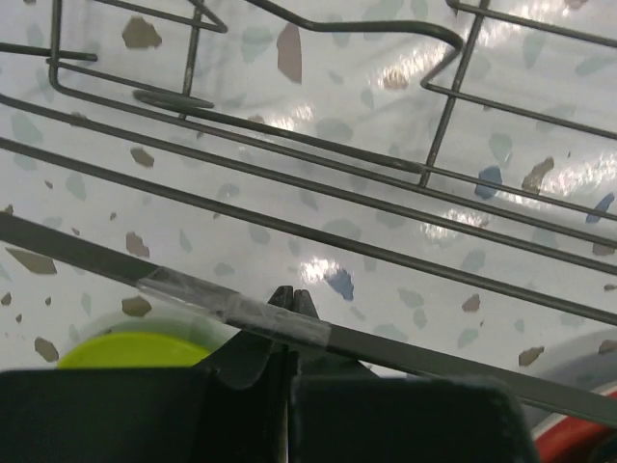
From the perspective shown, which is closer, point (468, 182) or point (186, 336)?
point (468, 182)

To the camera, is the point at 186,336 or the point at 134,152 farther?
the point at 186,336

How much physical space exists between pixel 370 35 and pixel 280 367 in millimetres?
152

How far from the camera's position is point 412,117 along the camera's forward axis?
6.92 inches

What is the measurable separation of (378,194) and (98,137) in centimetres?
14.9

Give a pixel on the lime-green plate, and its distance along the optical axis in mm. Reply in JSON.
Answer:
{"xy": [135, 352], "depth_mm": 218}

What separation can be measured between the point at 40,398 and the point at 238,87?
173mm

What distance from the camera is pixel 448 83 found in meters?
0.170

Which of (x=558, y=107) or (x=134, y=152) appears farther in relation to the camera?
(x=134, y=152)

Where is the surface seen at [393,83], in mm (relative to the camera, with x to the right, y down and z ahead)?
(37, -70, 173)

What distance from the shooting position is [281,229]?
0.197 meters

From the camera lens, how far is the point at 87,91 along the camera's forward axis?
0.190 m

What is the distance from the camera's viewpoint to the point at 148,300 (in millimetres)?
221

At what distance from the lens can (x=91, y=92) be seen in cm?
19.0

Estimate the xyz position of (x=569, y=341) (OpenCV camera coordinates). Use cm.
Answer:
(13.5, 5.7, 19.7)

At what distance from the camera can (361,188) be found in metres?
0.188

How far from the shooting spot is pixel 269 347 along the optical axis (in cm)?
8.8

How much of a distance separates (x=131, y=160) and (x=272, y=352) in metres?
0.157
